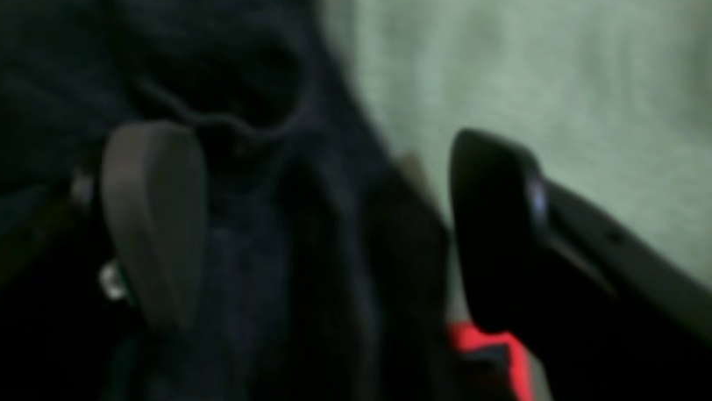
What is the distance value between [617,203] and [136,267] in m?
0.12

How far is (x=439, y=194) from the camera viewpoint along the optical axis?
11.0 cm

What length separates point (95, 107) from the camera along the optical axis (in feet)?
0.35

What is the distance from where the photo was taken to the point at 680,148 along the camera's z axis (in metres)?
0.13

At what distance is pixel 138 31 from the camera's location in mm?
106

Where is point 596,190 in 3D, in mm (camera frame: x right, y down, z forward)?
(63, -2, 129)

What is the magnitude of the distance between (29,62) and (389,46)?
0.09 meters

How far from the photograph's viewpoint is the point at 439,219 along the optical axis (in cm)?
10.8

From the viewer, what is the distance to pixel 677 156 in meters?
0.13

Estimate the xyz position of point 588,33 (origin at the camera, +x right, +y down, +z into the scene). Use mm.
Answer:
(61, -44, 130)

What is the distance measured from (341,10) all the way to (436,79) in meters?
0.03

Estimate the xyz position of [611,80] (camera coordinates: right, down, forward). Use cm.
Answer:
(6.7, -3.1, 13.0)

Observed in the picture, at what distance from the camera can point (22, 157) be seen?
0.10 m

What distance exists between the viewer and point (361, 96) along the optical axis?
12.1 centimetres

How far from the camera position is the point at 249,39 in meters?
0.11

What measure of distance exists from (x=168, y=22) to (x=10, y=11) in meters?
0.04

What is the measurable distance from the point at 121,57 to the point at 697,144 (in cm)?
14.6

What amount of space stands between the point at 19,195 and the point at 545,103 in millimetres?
130
